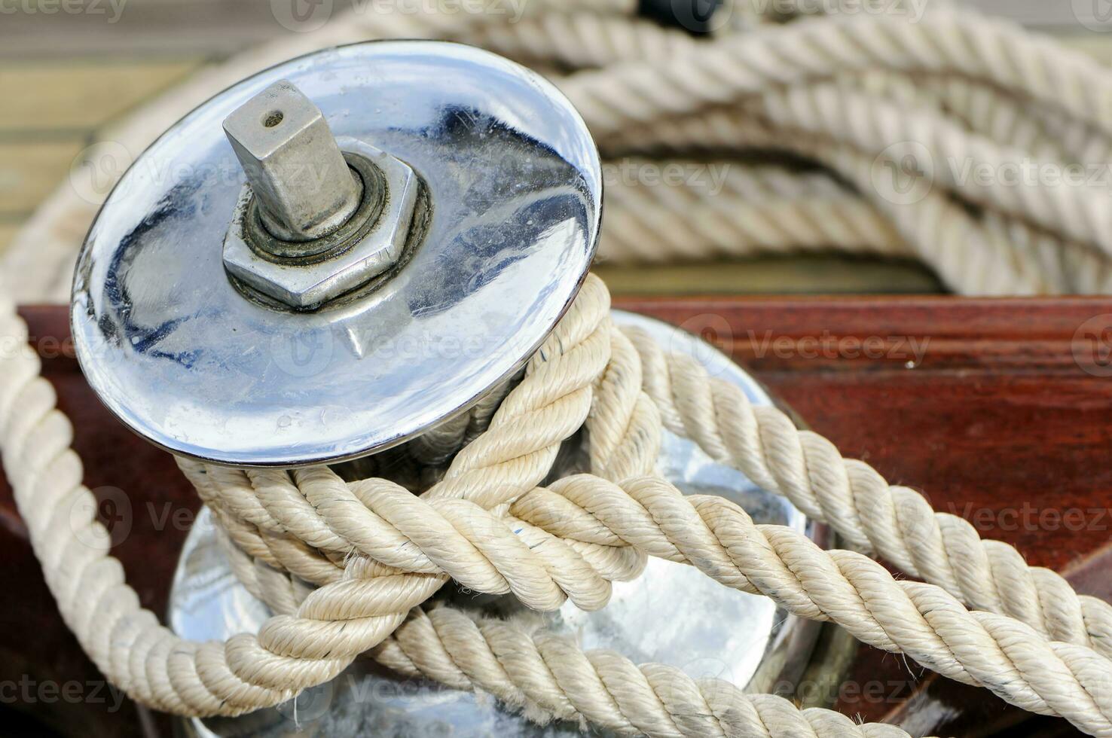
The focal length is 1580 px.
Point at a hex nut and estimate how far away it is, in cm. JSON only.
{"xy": [348, 245], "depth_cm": 41.4}
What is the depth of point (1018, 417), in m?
0.525
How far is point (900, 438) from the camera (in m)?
0.526
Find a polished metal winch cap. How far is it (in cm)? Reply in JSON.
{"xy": [352, 282], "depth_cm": 41.3}
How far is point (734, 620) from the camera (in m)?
0.461
